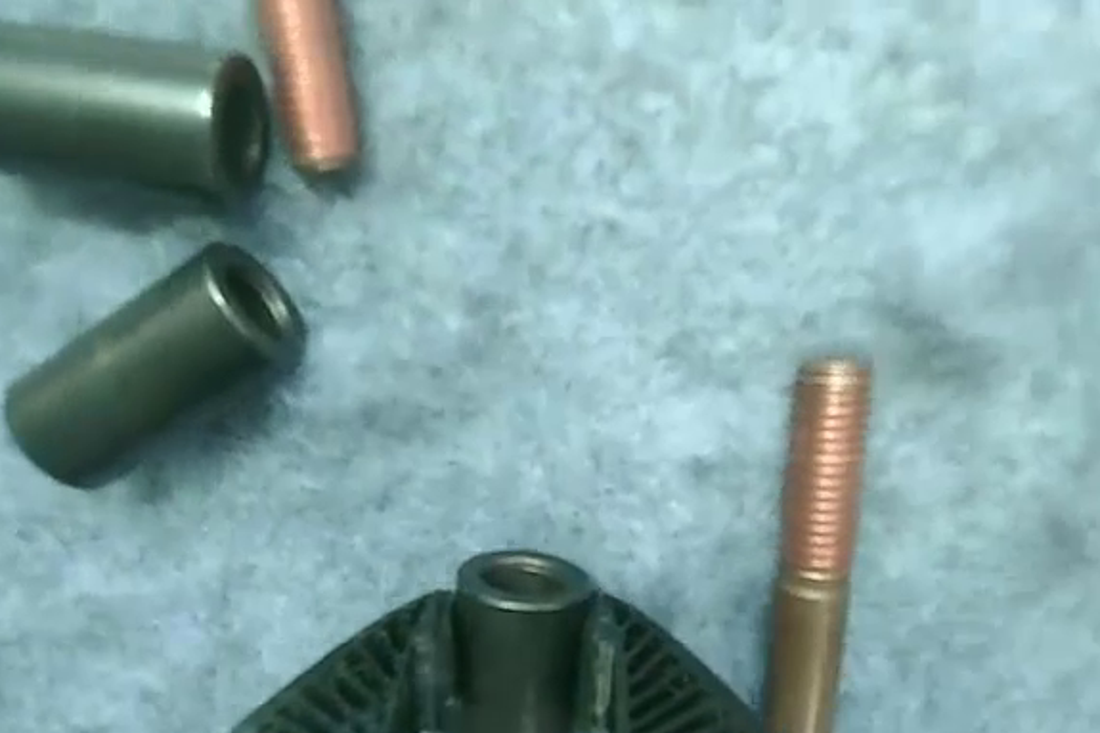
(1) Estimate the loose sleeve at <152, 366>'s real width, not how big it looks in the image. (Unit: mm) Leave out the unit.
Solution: 14
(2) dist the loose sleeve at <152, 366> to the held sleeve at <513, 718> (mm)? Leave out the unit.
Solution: 62
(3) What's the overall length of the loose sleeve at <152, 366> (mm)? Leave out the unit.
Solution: 37
